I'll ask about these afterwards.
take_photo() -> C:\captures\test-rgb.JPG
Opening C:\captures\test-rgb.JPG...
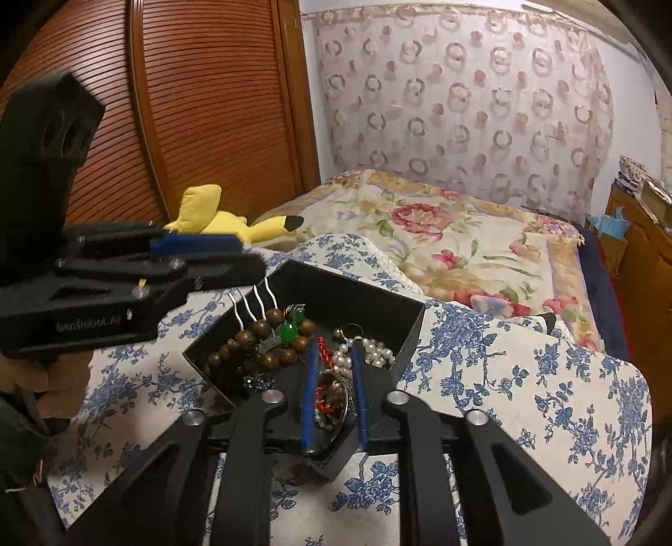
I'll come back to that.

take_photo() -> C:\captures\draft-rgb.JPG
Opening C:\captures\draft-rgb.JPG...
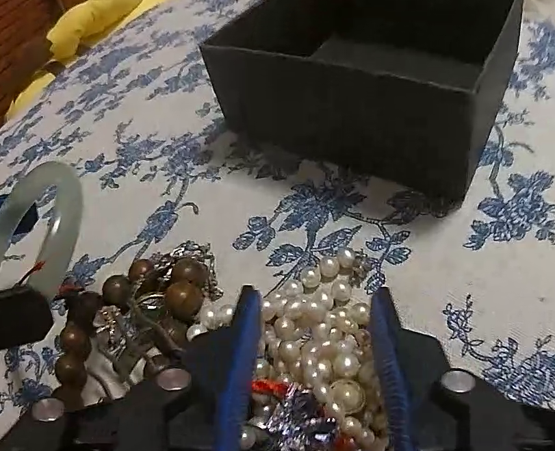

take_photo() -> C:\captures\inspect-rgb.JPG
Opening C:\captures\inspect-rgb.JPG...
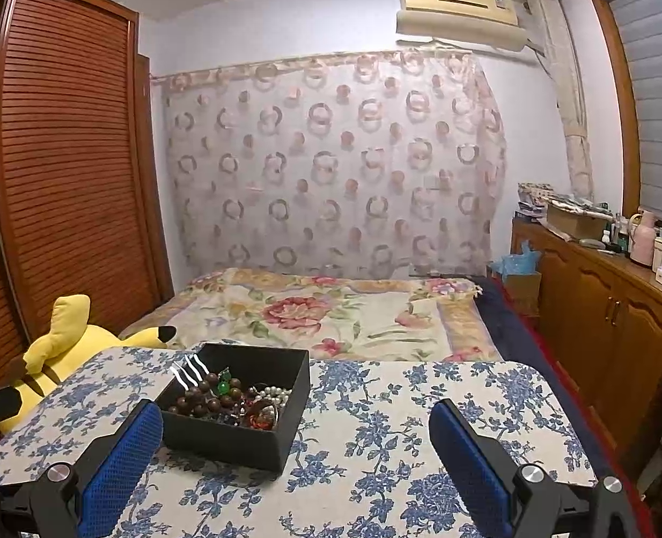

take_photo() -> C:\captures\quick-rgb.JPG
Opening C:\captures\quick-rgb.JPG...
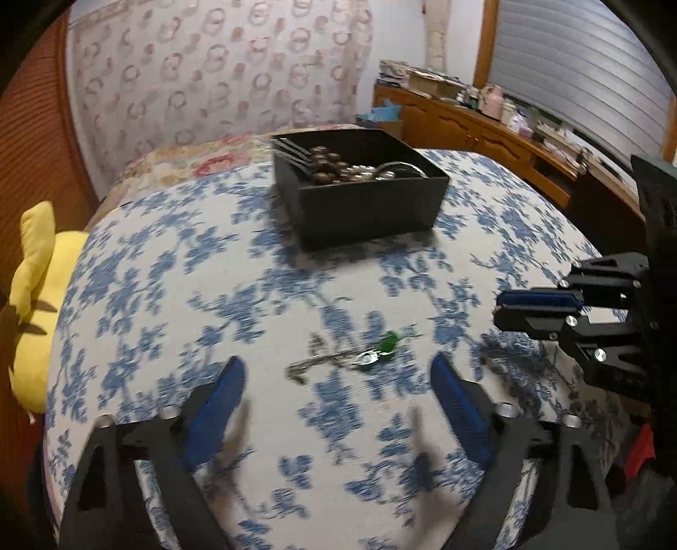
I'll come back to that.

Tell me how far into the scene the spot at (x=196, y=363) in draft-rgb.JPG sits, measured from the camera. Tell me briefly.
3.6 inches from the camera.

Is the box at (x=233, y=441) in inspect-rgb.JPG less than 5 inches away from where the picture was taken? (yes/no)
No.

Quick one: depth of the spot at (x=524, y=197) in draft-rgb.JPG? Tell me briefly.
6.2 inches or so.

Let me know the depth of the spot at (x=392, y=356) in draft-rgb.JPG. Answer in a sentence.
It's roughly 3.6 inches from the lens.

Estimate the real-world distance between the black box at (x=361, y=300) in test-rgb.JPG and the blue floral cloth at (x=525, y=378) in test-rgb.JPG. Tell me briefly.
About 6.3 inches apart.

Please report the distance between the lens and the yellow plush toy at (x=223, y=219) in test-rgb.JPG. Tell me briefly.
Roughly 25.6 inches.

